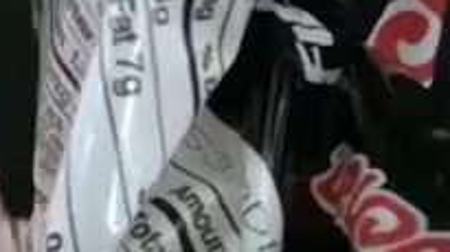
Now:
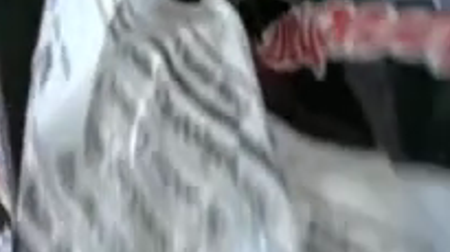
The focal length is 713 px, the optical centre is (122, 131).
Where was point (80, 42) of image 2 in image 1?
moved
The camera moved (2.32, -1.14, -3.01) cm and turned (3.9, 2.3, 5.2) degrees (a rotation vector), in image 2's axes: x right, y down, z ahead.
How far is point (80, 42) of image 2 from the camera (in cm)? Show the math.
In image 1: it moved, so can't triangulate
Depth ≈ 7.6 cm
